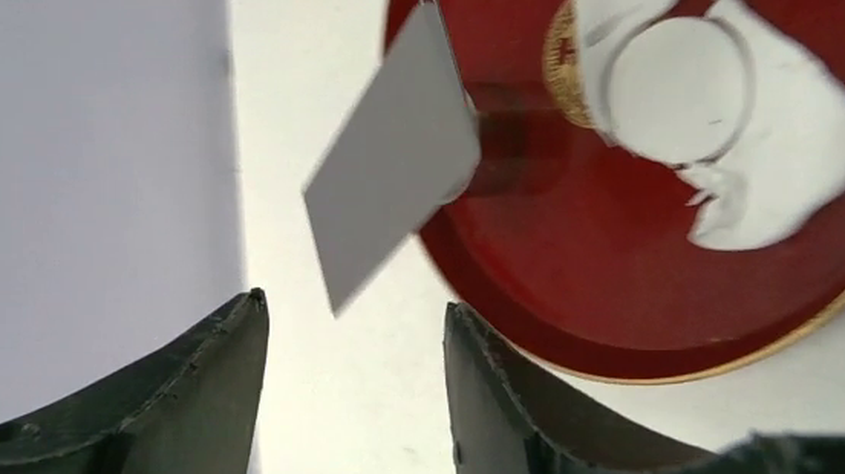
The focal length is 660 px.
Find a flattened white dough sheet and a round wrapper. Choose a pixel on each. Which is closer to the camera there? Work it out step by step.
Flattened white dough sheet: at (793, 144), depth ~ 24.0 cm
Round wrapper: at (678, 90), depth ~ 27.7 cm
Depths: 24.0 < 27.7
Closer: flattened white dough sheet
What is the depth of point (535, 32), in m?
0.34
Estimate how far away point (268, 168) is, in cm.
63.8
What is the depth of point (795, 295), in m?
0.25
